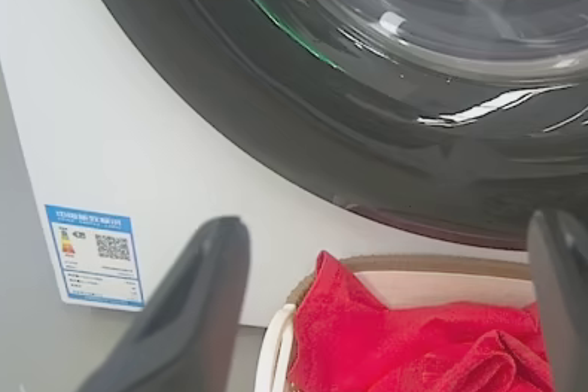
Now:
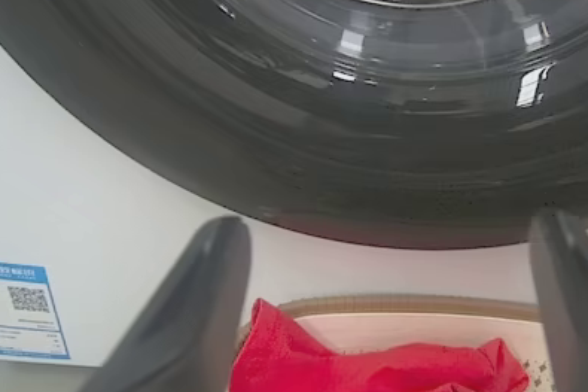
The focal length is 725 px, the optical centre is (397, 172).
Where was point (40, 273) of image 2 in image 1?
[125, 223]
